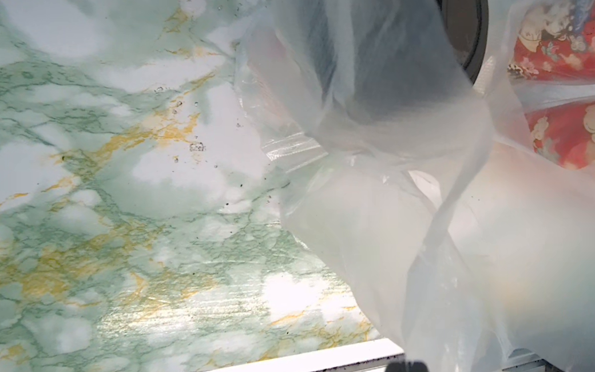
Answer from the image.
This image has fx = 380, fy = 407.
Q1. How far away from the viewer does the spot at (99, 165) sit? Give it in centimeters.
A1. 29.3 cm

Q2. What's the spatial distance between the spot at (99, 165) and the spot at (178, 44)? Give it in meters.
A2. 0.091 m

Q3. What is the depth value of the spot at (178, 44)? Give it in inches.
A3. 11.5 in

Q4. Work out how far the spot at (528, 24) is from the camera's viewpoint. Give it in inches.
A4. 11.3 in

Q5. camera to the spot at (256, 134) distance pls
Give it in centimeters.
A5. 31.1 cm

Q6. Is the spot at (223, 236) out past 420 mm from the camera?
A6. No

